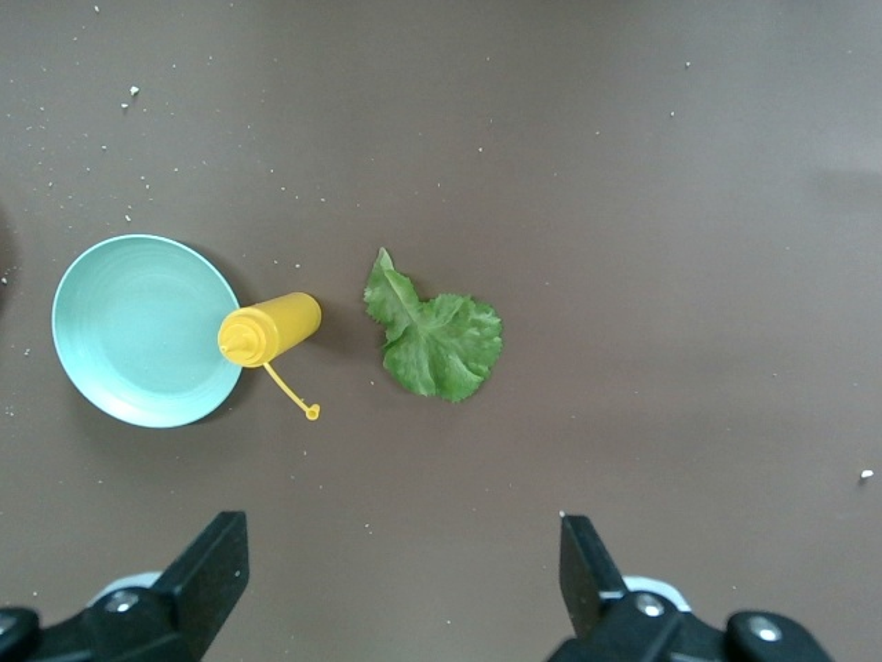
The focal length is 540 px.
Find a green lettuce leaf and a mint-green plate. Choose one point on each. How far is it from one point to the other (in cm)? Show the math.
Green lettuce leaf: pixel (443, 348), depth ≈ 54.5 cm
Mint-green plate: pixel (142, 304), depth ≈ 55.0 cm
Offset across the image ≈ 31.5 cm
Depth offset = 55.0 - 54.5 = 0.5 cm
Straight-line distance = √(offset across the image² + depth offset²) = √(31.5² + 0.5²) = 31.5 cm
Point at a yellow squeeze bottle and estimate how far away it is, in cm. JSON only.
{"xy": [258, 331], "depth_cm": 40.4}
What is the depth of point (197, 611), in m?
0.12
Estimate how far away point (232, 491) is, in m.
0.59
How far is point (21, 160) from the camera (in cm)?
53.1
